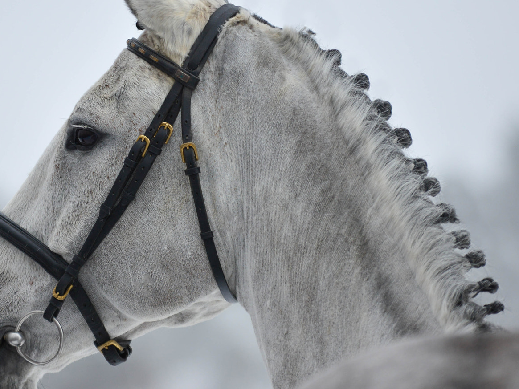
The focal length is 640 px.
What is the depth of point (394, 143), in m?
0.774
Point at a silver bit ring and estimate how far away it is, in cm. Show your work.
Pixel: (22, 340)
Endpoints: (4, 337), (63, 342)
Apparent size = √((63 - 4)² + (342 - 337)²) = 59 px
True size ≈ 8.0 cm
Distance from the camera = focal length · true size / apparent size = 640 · 8.0 / 59 = 86.8 cm
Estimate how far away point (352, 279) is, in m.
0.743
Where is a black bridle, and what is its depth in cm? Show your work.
Pixel: (130, 187)
Endpoints: (54, 318), (229, 4)
Apparent size = √((229 - 54)² + (318 - 4)²) = 359 px
True size ≈ 46.9 cm
Distance from the camera = focal length · true size / apparent size = 640 · 46.9 / 359 = 83.6 cm
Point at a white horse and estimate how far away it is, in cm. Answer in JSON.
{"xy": [265, 209], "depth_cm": 79.9}
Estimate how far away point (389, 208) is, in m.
0.734
